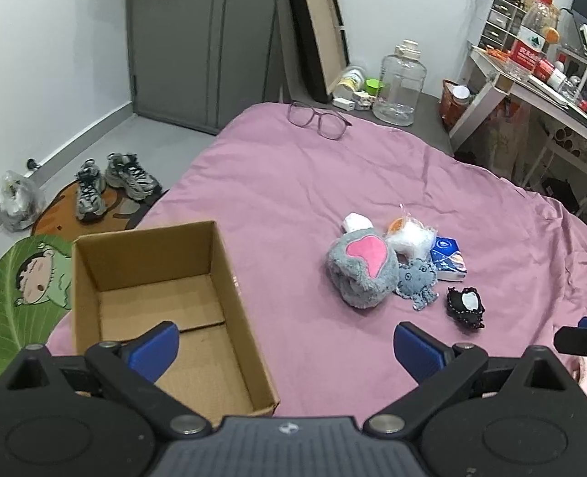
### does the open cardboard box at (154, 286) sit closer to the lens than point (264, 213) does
Yep

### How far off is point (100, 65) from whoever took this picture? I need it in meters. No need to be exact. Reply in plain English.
From the lens, point (100, 65) is about 1.18 m away.

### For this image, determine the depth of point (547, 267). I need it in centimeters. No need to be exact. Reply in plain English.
Point (547, 267) sits 51 cm from the camera.

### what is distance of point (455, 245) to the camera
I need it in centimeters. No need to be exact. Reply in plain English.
The distance between the lens and point (455, 245) is 48 cm.

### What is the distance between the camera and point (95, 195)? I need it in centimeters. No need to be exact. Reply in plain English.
The distance between the lens and point (95, 195) is 101 cm.

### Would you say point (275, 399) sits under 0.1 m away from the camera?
Nope

